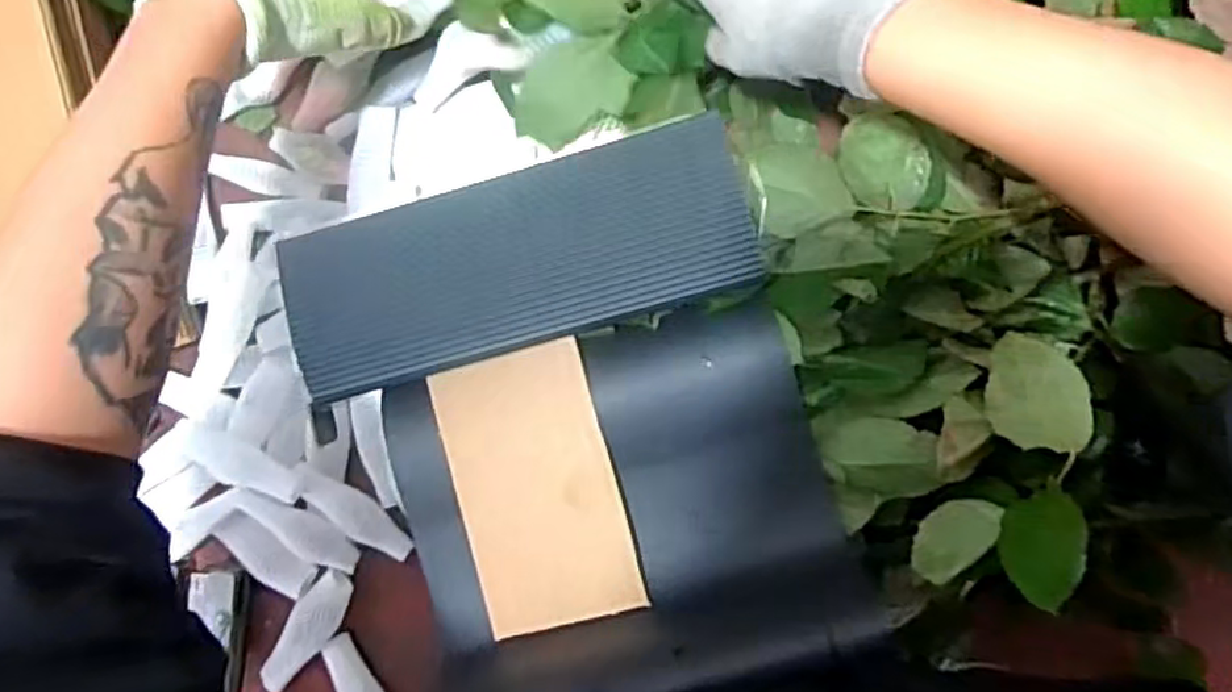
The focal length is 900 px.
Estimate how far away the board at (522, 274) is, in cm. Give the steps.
Endpoints: (288, 326), (749, 195)
Actual size ≈ 21.4 cm
Size in pixels = √((749 - 288)² + (326 - 195)²) = 479 px
Depth = focal length · actual size / size in pixels = 900 · 21.4 / 479 = 40.2 cm
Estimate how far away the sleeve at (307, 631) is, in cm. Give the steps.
Endpoints: (342, 572), (273, 691)
Actual size ≈ 8.7 cm
Size in pixels = √((342 - 273)² + (691 - 572)²) = 138 px
Depth = focal length · actual size / size in pixels = 900 · 8.7 / 138 = 56.7 cm
